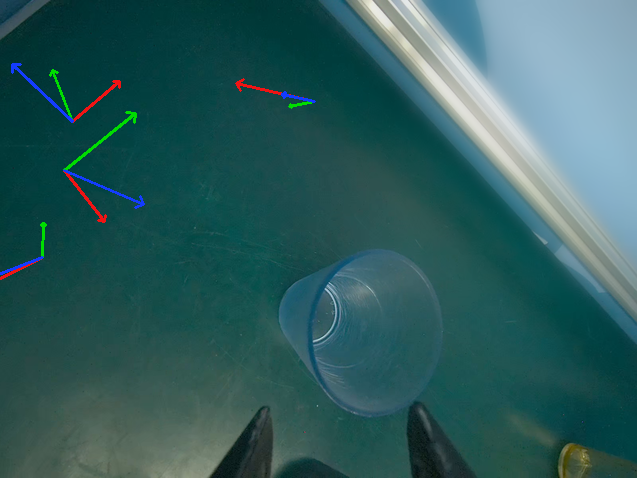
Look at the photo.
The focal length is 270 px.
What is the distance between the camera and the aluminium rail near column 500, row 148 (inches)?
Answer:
10
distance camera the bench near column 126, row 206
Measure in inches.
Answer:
9
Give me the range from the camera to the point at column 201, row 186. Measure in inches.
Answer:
10
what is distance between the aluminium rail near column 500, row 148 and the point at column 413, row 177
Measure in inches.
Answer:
4
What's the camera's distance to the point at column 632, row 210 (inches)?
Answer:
11
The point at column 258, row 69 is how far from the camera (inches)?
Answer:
11
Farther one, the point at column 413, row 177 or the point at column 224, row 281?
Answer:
point at column 413, row 177
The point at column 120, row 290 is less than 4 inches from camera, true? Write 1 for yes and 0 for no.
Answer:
0
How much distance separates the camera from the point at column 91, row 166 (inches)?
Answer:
9
